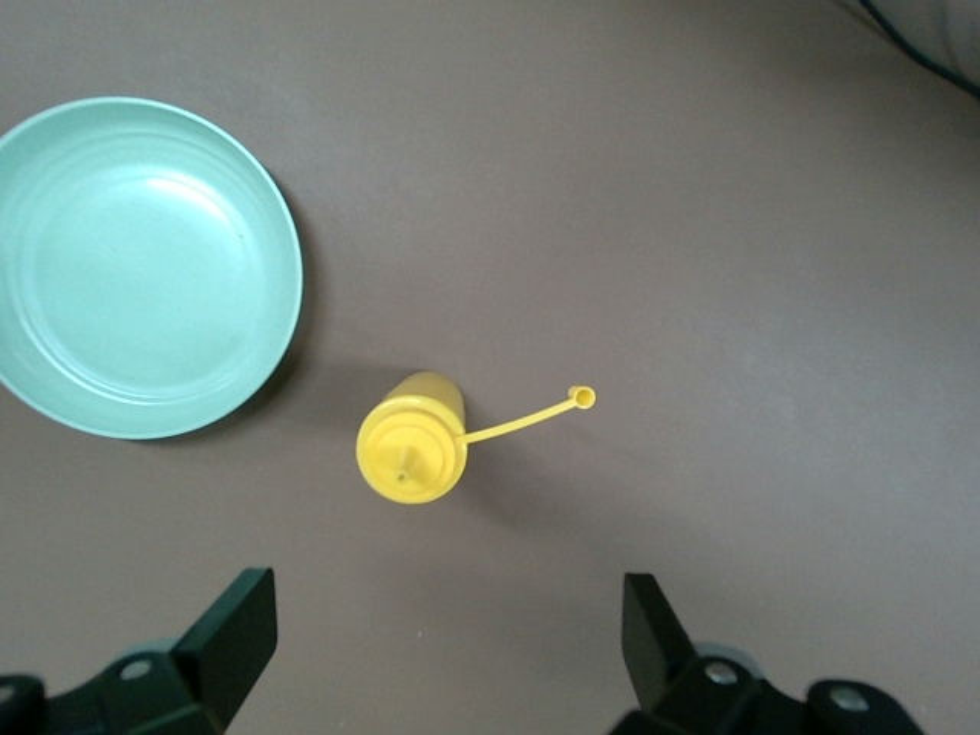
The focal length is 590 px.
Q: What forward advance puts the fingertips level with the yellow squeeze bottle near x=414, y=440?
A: 8.1 cm.
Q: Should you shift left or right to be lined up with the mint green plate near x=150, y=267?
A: Left.
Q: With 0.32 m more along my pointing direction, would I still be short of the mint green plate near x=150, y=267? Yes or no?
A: No.
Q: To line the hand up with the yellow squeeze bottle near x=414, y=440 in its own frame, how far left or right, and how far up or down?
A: Left by 2.1 cm / up by 2.2 cm.
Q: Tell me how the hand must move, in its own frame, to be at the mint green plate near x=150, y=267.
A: Left by 20.2 cm / up by 10.0 cm / forward by 21.9 cm.
